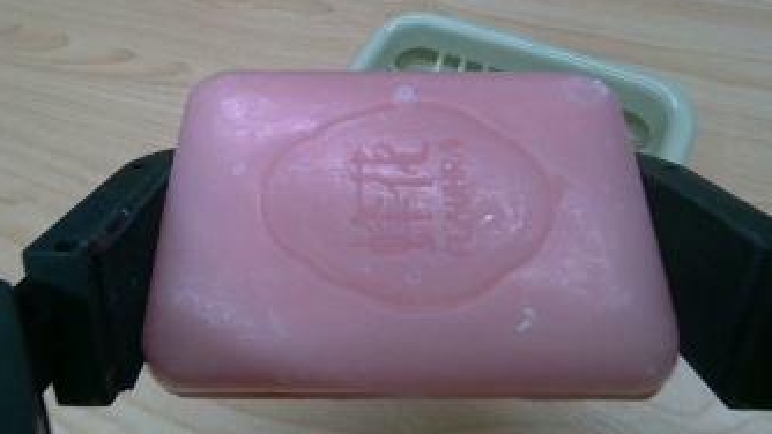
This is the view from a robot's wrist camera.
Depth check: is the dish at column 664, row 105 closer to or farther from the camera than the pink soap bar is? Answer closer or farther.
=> Farther
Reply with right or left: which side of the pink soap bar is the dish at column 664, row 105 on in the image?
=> Right
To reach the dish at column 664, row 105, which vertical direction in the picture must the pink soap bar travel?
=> Up
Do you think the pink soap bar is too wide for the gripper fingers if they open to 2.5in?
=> No
